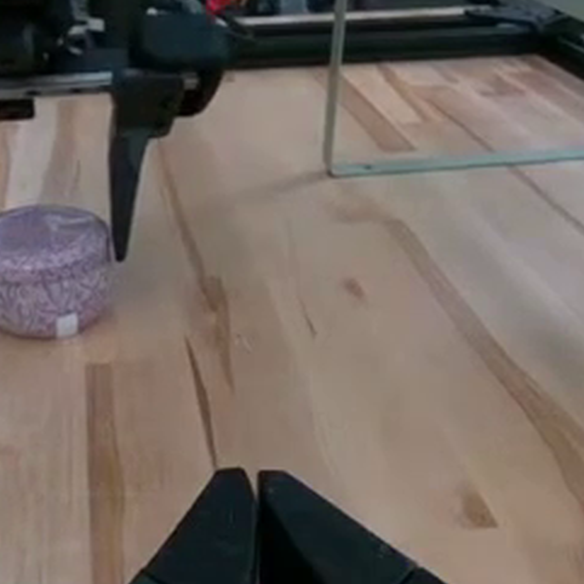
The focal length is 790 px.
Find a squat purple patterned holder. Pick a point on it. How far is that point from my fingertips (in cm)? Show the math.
Where the fingertips would meet: pixel (266, 518), depth ≈ 10.9 cm
Squat purple patterned holder: pixel (37, 248), depth ≈ 33.1 cm
Forward = object depth - fingertip depth = 33.1 - 10.9 = 22.2 cm
Right of the fingertips ≈ -7.4 cm
Down from the fingertips ≈ -7.5 cm
Total distance = sqrt(forward^2 + right^2 + down^2) = sqrt(22.2^2 + (-7.4)^2 + (-7.5)^2) = 24.6 cm
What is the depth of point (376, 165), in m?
0.493
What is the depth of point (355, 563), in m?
0.077
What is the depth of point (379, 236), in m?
0.418
